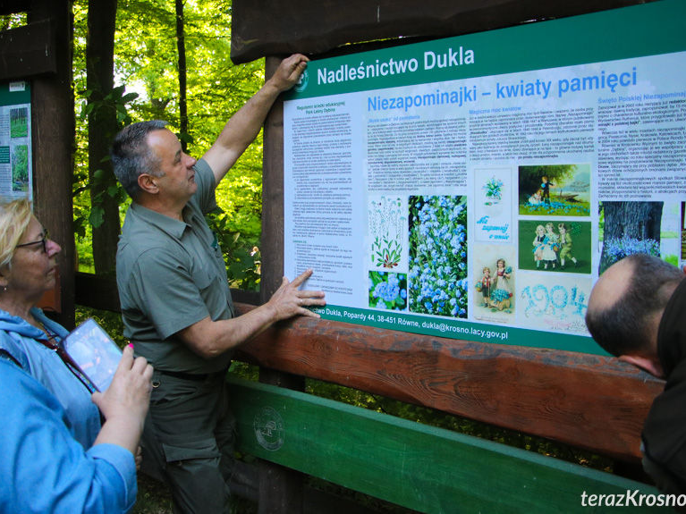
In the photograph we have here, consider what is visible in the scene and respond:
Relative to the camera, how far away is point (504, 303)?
258 centimetres

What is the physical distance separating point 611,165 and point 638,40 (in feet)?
1.47

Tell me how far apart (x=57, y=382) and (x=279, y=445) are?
1610mm

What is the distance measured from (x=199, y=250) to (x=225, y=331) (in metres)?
0.45

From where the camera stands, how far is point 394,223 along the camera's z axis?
9.53ft

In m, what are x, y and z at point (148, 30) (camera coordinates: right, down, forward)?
(-2.84, -3.31, 9.05)

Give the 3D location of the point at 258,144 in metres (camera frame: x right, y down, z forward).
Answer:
(-1.13, -1.51, 8.34)

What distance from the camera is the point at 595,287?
1.63 m

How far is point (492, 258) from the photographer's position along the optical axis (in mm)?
2601

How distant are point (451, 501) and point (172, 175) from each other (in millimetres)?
1996

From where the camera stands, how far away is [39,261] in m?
2.25

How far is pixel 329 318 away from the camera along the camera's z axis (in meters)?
3.21

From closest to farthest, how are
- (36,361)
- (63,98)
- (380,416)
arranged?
(36,361)
(380,416)
(63,98)

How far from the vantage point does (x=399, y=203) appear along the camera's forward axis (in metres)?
2.89

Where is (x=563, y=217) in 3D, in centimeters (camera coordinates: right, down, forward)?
(84, -15, 240)

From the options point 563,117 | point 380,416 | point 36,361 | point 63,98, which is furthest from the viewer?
point 63,98

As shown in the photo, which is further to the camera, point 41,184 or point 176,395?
point 41,184

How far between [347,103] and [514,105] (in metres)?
0.87

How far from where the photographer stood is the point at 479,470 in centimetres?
267

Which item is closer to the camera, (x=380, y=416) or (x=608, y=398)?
(x=608, y=398)

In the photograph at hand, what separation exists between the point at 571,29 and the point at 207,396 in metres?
2.39

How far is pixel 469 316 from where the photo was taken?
2.70 m

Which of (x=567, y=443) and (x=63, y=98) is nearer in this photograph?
(x=567, y=443)
